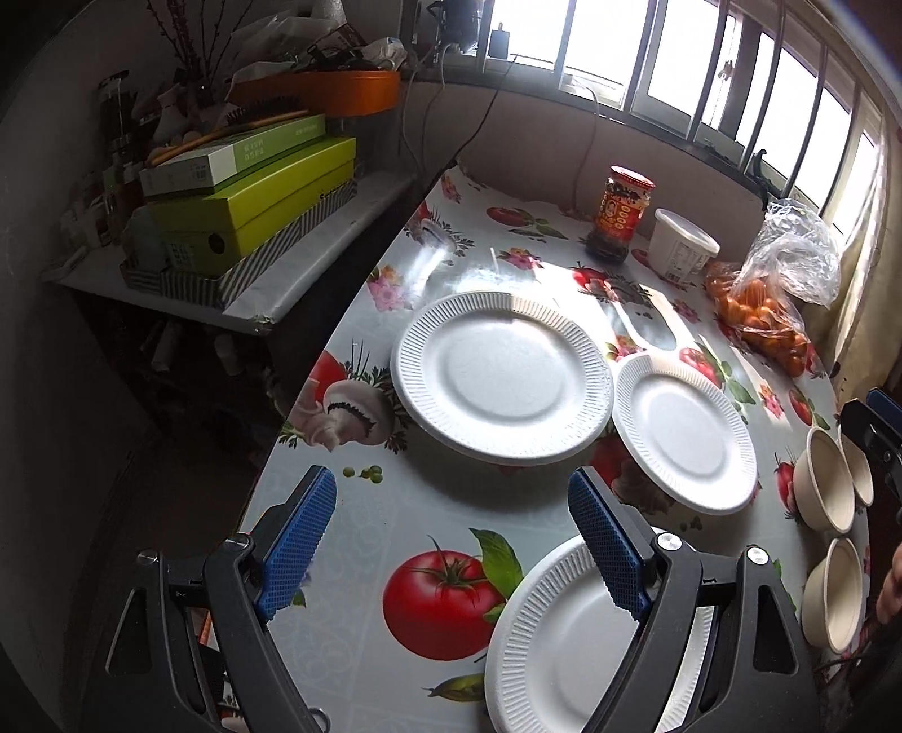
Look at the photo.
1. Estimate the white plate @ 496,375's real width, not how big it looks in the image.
16.9 cm
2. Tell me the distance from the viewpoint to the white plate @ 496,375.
27.2 cm
